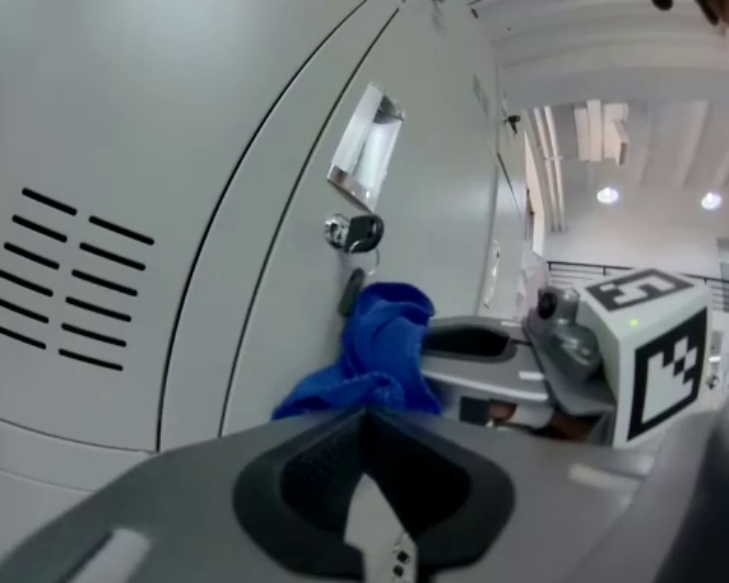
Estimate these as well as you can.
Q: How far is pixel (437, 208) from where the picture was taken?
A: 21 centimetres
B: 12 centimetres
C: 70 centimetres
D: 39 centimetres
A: A: 21 centimetres
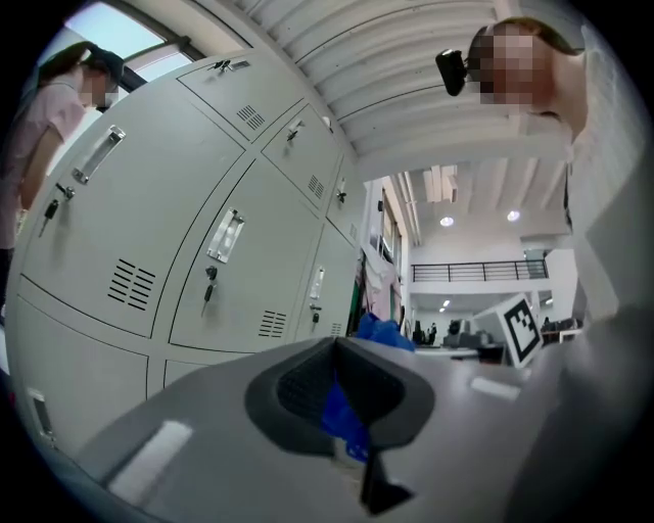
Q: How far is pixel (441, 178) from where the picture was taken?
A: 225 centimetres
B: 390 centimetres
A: B: 390 centimetres
